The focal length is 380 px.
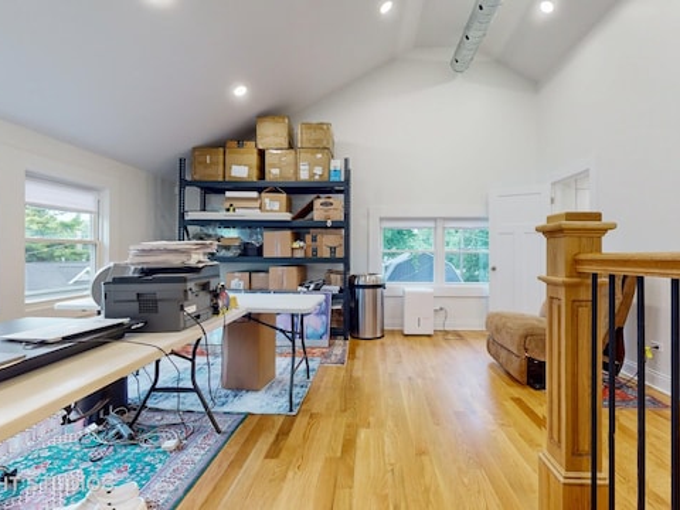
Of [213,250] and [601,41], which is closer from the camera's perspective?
[213,250]

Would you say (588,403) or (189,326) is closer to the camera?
(588,403)

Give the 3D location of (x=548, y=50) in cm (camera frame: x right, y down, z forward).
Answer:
(237, -231, 416)

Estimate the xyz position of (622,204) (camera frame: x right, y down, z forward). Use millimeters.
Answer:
(2403, -428, 3089)

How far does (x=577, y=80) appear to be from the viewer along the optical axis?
3.81m

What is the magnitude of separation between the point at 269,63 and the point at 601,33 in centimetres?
315

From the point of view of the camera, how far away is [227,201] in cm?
462

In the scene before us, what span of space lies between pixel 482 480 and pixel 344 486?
0.63m

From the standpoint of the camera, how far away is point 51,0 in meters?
2.33

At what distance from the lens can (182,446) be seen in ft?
6.84

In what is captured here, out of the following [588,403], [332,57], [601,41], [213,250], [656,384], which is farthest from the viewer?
[332,57]

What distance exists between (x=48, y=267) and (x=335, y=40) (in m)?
3.47

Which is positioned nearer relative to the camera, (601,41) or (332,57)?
(601,41)

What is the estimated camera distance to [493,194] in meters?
4.55

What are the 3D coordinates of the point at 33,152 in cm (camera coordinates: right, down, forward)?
(-244, -82, 325)

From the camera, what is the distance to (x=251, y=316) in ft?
9.05

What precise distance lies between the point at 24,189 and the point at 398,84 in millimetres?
4128

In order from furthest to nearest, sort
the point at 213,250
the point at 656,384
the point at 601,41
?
1. the point at 601,41
2. the point at 656,384
3. the point at 213,250

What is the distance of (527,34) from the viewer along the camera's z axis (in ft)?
13.7

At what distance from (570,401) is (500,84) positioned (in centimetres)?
483

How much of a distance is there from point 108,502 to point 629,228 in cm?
377

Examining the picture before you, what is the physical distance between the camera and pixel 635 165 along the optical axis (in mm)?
2929

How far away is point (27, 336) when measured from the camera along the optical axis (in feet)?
4.24
